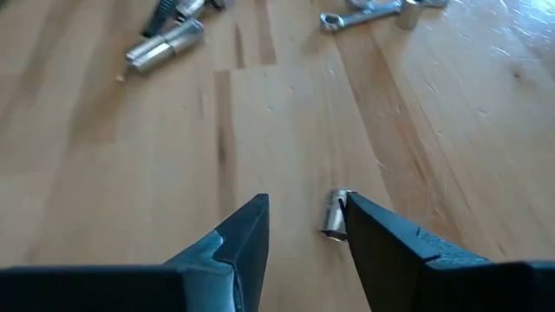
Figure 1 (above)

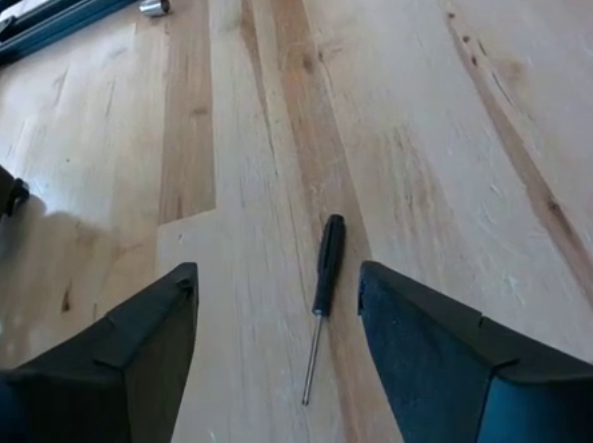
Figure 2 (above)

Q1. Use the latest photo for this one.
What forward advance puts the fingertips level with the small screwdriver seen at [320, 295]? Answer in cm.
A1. 9.1 cm

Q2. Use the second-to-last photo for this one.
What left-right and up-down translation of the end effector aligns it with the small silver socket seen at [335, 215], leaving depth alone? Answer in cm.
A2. right by 1.5 cm; down by 2.0 cm

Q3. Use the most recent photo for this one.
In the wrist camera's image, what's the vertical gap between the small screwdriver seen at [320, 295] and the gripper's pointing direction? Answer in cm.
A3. down by 6.0 cm

